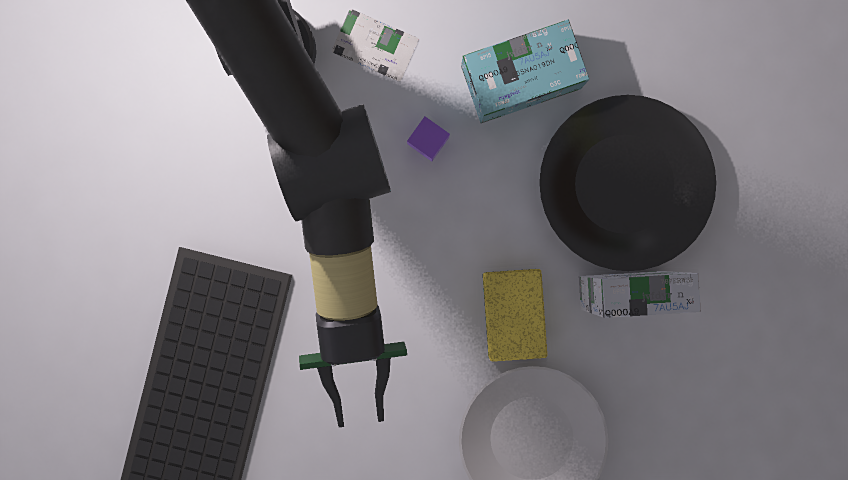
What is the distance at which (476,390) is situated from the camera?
1250 millimetres

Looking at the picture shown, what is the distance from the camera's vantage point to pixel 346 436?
1.251m

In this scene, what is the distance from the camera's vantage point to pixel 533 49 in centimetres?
118.5

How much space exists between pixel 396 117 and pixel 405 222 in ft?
0.391

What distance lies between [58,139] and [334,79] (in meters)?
0.320

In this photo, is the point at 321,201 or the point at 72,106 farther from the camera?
the point at 72,106

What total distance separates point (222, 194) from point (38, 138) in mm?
218

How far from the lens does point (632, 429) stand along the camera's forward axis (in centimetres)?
124.8

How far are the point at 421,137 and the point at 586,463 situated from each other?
40.5 centimetres

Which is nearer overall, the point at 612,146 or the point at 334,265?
the point at 334,265

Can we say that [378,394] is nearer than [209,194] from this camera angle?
Yes

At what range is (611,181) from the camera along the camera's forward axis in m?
1.249

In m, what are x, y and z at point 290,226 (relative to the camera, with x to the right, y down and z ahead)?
(-0.151, -0.015, 1.255)

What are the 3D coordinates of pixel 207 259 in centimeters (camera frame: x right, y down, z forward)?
(-24.2, 2.2, 124.1)

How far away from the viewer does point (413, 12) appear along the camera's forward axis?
1.257 m

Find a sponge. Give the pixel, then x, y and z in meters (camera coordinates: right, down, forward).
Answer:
(515, 315), at (0.100, 0.083, 1.218)

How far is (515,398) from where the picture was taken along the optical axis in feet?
4.085

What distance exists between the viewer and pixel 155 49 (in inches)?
49.56
